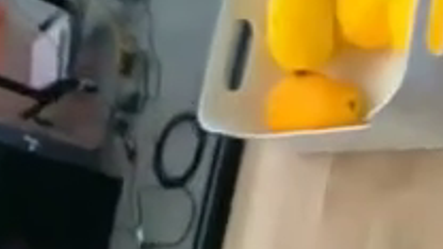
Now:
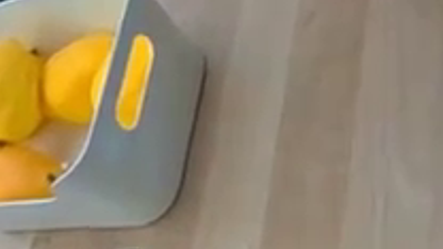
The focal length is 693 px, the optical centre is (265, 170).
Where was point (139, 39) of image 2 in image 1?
out of view
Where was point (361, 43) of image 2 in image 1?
out of view
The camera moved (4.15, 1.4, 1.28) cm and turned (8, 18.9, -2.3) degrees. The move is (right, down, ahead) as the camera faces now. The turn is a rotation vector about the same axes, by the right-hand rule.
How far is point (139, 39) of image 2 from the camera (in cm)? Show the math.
Same point in image 1: out of view, so can't triangulate
Depth ≈ 39.0 cm
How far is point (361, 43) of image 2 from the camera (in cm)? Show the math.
Same point in image 1: out of view, so can't triangulate
Depth ≈ 38.5 cm
